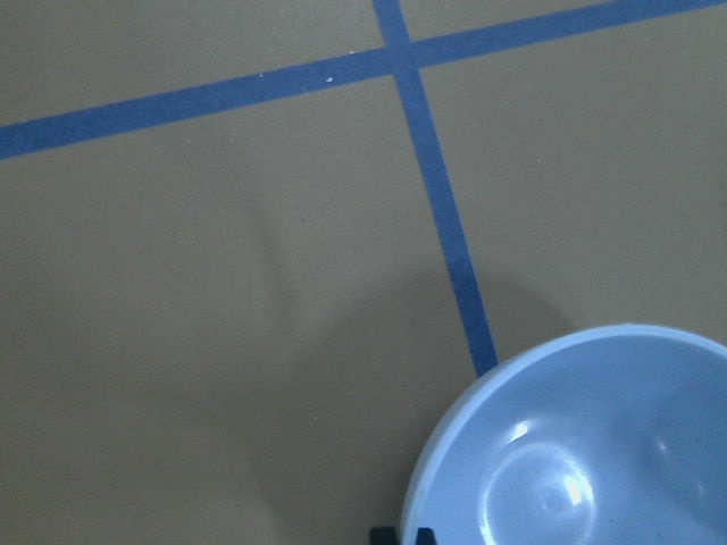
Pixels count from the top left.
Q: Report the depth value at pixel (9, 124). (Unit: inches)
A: 6.4 inches
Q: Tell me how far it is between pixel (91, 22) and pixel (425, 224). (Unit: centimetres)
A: 12.9 centimetres
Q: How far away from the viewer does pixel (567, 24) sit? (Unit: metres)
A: 0.208 metres
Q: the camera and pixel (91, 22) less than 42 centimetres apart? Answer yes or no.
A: yes
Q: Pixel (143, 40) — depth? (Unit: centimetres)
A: 17.2 centimetres
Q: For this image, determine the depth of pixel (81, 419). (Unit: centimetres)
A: 16.7 centimetres
